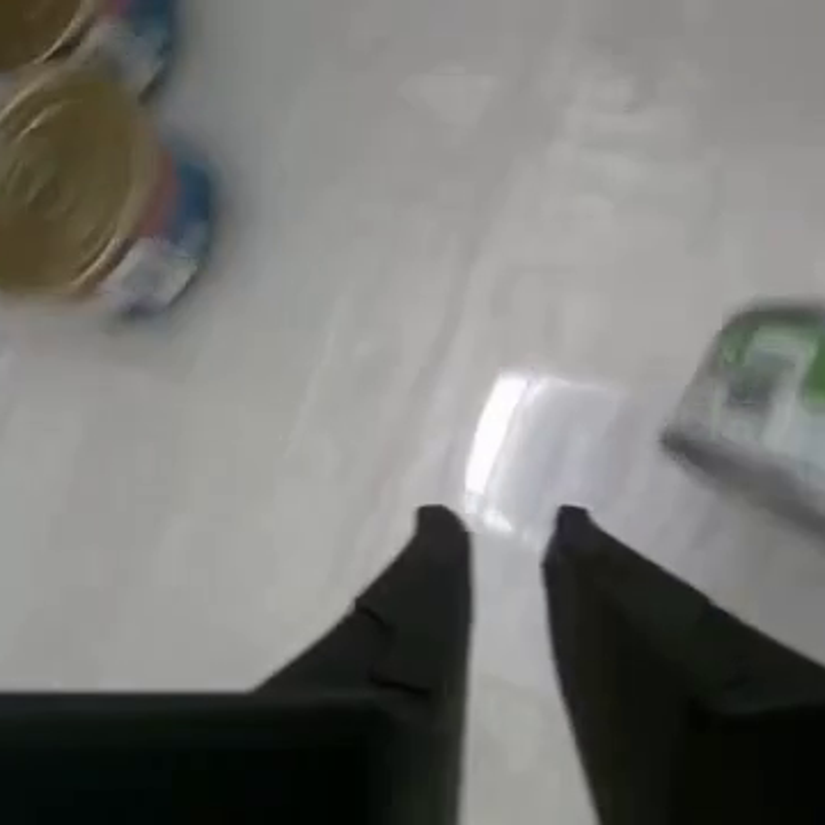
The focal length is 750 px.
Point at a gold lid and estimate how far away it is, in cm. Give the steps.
Pixel: (65, 156)
Endpoints: (3, 289), (109, 76)
Apparent size = √((109 − 3)² + (289 − 76)²) = 238 px
Physical size ≈ 8.1 cm
Distance = focal length × physical size / apparent size = 750 × 8.1 / 238 = 25.5 cm
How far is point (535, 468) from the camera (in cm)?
22.9
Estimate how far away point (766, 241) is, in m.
0.212
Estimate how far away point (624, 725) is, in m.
0.071
